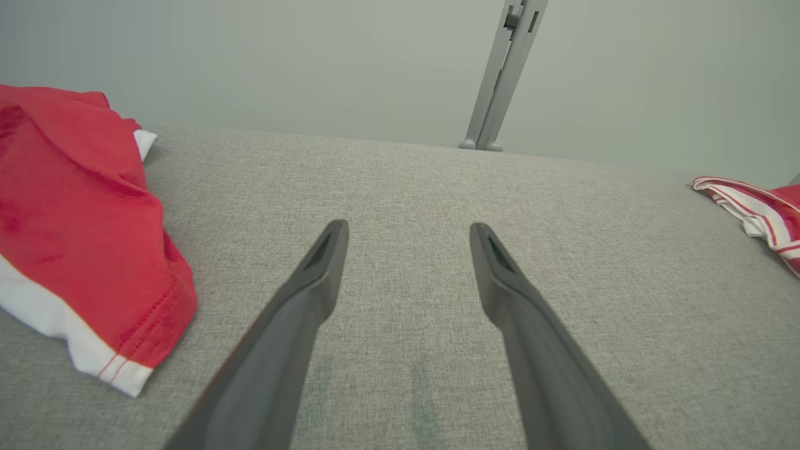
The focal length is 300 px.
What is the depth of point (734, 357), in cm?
17.7
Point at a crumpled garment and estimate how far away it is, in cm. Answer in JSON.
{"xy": [81, 237], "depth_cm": 14.9}
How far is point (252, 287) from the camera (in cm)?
17.0
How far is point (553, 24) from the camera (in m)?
0.534
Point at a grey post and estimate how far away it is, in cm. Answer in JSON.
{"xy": [504, 75], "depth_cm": 58.9}
